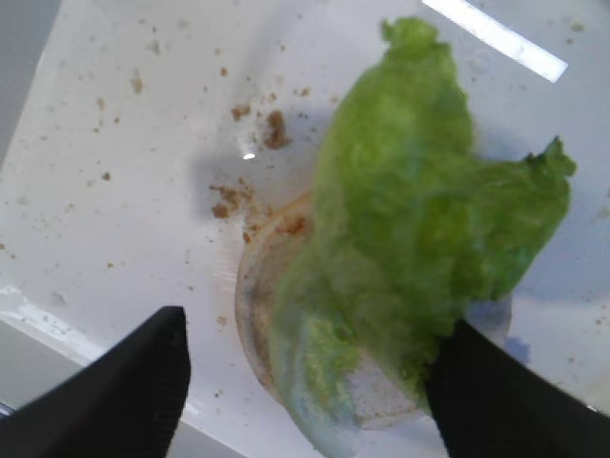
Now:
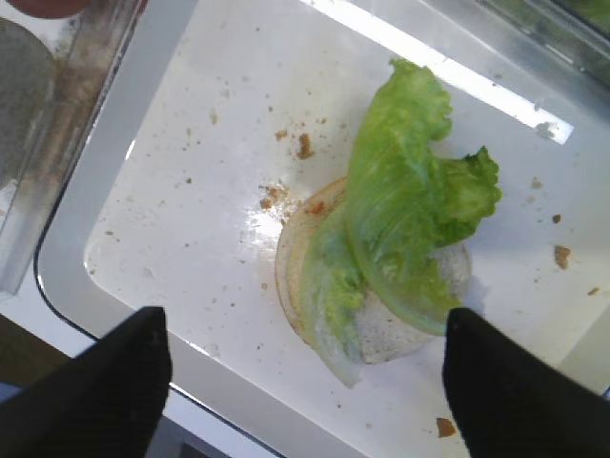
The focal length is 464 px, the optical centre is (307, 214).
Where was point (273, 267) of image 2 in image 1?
[233, 299]
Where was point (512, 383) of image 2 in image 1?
on the gripper
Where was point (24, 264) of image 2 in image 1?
out of view
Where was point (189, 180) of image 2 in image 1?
[106, 176]
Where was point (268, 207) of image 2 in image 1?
[224, 216]
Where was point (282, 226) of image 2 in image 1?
[245, 243]
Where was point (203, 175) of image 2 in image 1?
[127, 168]
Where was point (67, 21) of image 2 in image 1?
out of view
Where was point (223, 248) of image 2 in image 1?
[162, 270]
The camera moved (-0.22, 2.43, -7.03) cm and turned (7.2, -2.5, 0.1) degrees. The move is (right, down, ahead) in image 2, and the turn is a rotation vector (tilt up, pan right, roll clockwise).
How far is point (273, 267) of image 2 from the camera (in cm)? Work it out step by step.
In image 1: (233, 299)
Lens distortion: small
With the camera's turn undone = (233, 299) rotated by (-7.2, 2.5, -0.1) degrees = (252, 360)
Disparity in y = 360 − 267 = 93 px
Pixels from centre = 360 − 214 = 146 px
Depth = (focal length × move down − pixels from centre × move ahead) / disparity = (464 × 2.43 − 146 × (-7.03)) / 93 = (1127.52 − (-1026.38)) / 93 = 2153.9 / 93 = 23.2 cm
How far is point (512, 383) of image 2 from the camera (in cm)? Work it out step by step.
In image 1: it moves with the camera, so can't triangulate
Depth by eye ≈ 8.5 cm
